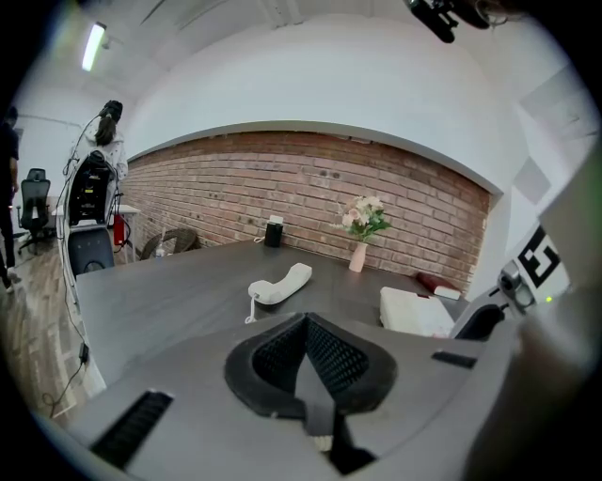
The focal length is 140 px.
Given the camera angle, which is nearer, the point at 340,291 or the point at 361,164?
the point at 340,291

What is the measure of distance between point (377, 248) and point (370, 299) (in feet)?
1.403

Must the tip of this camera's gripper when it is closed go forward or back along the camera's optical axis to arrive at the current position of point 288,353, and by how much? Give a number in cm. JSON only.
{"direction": "back", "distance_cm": 3.6}

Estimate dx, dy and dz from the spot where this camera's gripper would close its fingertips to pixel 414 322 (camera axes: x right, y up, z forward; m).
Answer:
(0.185, -0.089, 0.077)

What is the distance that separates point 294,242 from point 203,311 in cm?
63.6

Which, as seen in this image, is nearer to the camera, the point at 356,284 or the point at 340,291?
the point at 340,291

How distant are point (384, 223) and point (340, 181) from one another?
0.324 meters

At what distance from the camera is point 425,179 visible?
23.92 inches

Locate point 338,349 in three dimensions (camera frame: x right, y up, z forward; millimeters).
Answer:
(19, -58, 64)

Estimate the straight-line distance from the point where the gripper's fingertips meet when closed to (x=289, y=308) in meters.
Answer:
0.176

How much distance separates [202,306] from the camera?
0.656ft

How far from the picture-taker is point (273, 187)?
0.803 meters

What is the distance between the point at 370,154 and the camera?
2.176 feet

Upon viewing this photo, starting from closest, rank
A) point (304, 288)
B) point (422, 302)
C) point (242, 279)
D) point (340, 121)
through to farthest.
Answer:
point (422, 302) → point (242, 279) → point (304, 288) → point (340, 121)

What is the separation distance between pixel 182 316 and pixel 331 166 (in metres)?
0.838

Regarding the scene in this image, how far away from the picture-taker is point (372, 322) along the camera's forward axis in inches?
10.11

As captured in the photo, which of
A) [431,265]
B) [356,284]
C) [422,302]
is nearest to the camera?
[422,302]

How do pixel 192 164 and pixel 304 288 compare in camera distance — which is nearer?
pixel 304 288

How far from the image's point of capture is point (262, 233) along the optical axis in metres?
0.845

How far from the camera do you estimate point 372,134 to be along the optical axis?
1.838ft

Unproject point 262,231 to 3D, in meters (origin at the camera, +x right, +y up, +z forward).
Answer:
(-0.246, 0.058, 0.843)

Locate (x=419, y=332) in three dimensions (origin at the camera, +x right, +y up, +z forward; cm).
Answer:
(19.0, -15.0, 16.8)

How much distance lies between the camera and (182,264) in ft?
1.004

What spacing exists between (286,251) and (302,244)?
140 mm

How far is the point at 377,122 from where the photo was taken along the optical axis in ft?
1.677

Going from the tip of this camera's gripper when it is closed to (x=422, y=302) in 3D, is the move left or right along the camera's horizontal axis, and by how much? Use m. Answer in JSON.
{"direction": "right", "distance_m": 0.247}

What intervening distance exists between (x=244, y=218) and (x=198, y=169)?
2.133ft
